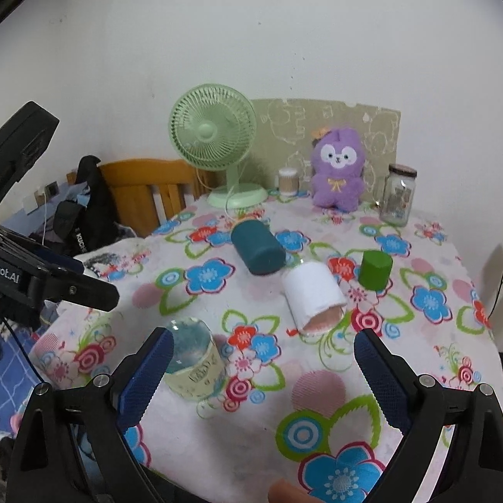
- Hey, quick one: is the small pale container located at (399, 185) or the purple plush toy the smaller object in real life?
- the small pale container
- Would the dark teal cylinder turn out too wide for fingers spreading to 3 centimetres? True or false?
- true
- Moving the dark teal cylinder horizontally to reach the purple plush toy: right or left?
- right
